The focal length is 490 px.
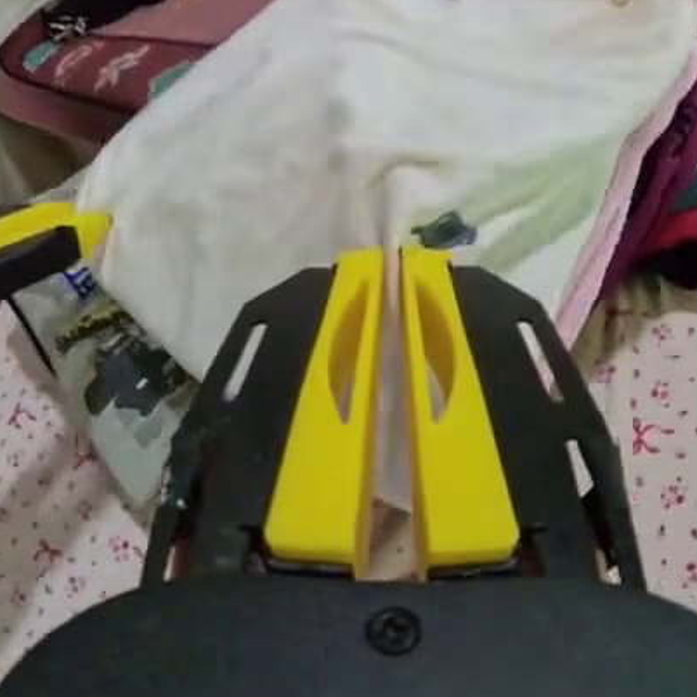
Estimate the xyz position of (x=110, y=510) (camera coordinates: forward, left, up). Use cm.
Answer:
(35.5, 18.6, -13.2)

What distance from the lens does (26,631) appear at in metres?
0.312

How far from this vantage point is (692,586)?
248 millimetres

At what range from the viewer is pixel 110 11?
1129mm

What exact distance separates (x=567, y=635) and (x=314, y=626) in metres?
0.029

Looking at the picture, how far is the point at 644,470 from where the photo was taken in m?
0.295

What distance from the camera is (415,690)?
0.154ft

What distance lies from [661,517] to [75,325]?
415 mm

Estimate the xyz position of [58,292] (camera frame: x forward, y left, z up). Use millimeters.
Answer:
(320, 211, 33)

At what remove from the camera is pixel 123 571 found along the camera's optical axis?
1.076 feet

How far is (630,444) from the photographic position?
0.305 m

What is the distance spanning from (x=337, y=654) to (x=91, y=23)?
1.635 meters

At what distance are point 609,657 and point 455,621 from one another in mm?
19

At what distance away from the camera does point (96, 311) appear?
312mm

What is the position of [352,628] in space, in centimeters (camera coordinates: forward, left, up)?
(5.2, 0.0, -3.2)

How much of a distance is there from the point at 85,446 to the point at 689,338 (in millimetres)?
498

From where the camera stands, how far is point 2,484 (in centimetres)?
38.6
